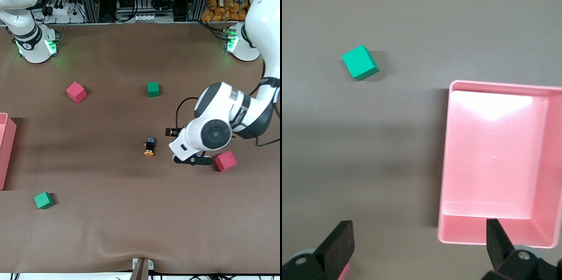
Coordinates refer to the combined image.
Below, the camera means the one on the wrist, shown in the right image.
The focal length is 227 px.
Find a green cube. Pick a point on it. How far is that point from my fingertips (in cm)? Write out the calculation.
Where the fingertips would meet: at (420, 223), depth ≈ 16.4 cm
Green cube: at (360, 63), depth ≈ 44.8 cm
Forward = object depth − fingertip depth = 44.8 − 16.4 = 28.4 cm
Right of the fingertips ≈ -13.8 cm
Down from the fingertips ≈ -21.4 cm
Straight-line distance = √(forward² + right² + down²) = √(28.4² + (-13.8)² + (-21.4)²) = 38.1 cm
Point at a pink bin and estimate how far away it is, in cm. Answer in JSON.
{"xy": [509, 86], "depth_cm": 41.0}
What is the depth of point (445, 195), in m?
0.545
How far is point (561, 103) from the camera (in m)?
0.453
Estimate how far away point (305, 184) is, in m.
0.536
